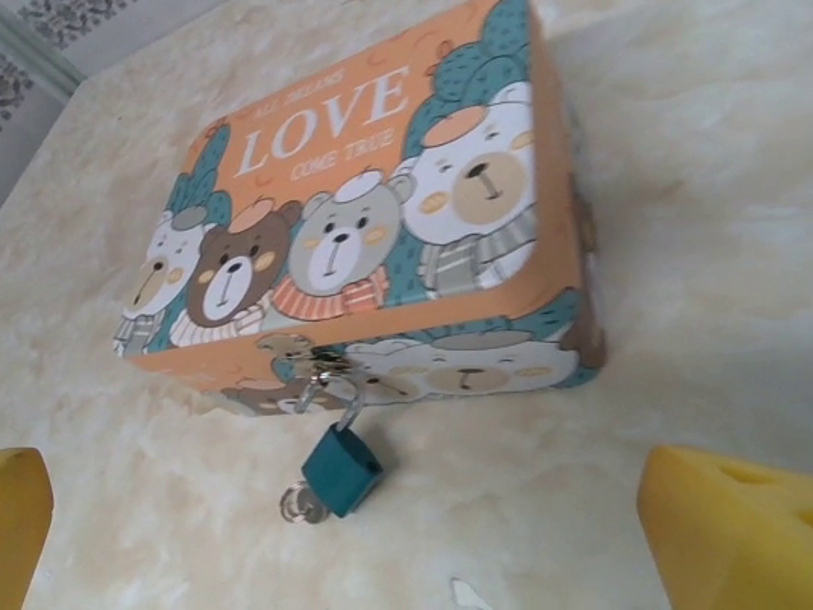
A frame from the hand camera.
Query: Operator question: how far should I jog the arm left/right and up/down to center on the silver key located at (301,499) (centimetres)?
Result: left 1.6 cm and down 11.7 cm
Query: How far ahead of the fingertips is the silver key located at (301,499), measured along the gripper's pointing direction (centimetres)?
Result: approx. 9.9 cm
Query: Q: how far are the fingertips from the small teal padlock located at (345,466) (centimetres)?
Result: approx. 12.3 cm
